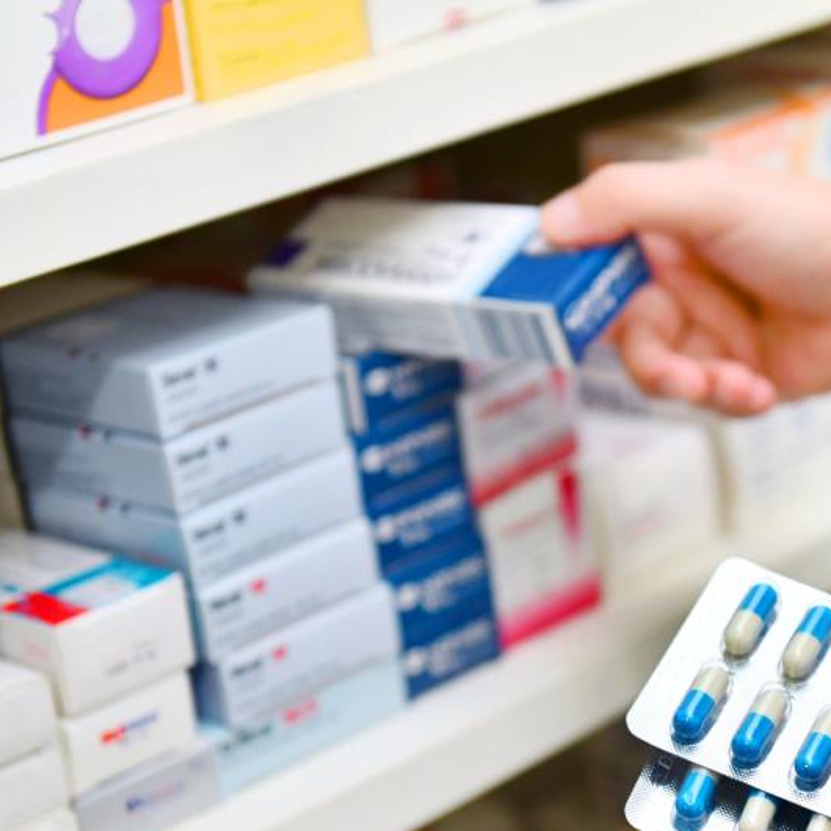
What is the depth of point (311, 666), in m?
0.890
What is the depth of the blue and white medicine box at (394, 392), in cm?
91.1
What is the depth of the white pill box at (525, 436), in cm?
97.7
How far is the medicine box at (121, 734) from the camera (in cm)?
82.7
